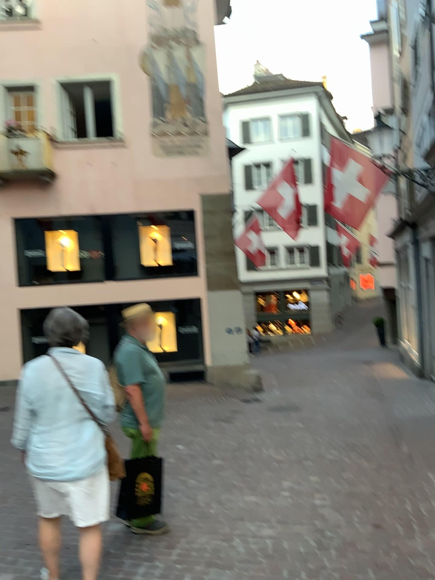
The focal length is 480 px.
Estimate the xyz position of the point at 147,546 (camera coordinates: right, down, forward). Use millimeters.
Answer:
(-498, 1888, 3479)

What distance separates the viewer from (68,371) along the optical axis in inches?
103

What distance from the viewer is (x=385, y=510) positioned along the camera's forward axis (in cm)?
411

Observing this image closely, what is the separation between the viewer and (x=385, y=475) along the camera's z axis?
193 inches

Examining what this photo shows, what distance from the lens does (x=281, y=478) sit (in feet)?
16.1

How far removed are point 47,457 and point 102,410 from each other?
1.19 feet

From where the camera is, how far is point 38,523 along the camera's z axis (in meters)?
2.81

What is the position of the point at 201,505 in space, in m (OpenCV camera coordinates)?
(-0.13, 1.96, 4.28)

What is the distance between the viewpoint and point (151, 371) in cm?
376

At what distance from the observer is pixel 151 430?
3.70 meters

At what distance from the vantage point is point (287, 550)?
3391mm

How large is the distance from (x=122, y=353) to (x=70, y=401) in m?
1.16

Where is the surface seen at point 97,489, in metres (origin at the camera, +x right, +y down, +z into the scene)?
(-0.65, 1.13, 2.66)

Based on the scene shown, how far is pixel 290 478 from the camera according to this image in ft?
16.1
